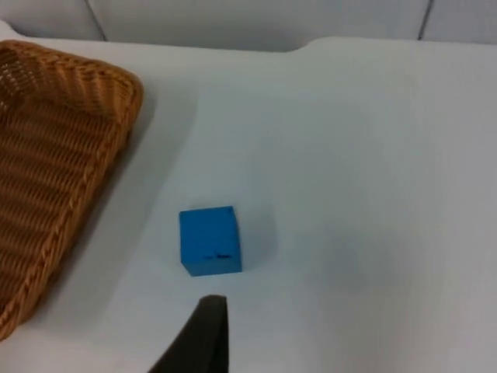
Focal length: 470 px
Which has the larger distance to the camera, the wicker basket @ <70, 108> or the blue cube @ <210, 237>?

The wicker basket is farther.

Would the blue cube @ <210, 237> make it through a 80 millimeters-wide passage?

Yes

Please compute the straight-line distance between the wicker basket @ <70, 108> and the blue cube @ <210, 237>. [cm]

About 24.7 centimeters apart.

